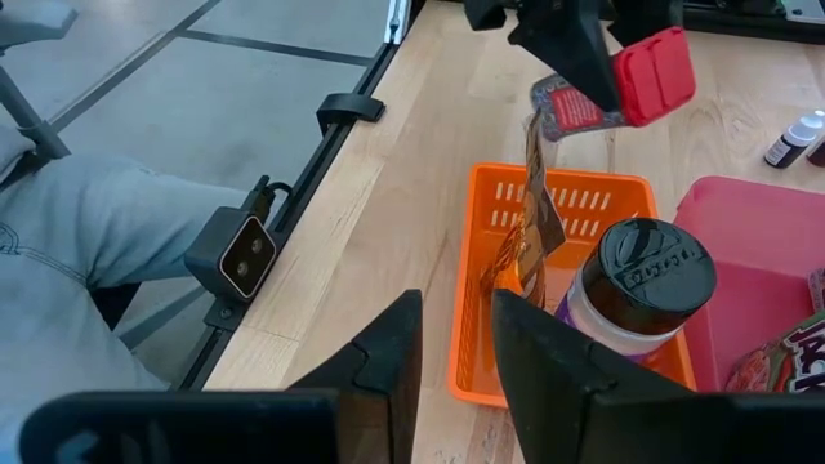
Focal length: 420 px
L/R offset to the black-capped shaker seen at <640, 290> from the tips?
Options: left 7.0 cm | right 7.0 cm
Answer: right 7.0 cm
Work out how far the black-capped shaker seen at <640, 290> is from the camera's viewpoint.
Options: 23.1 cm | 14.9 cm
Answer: 14.9 cm
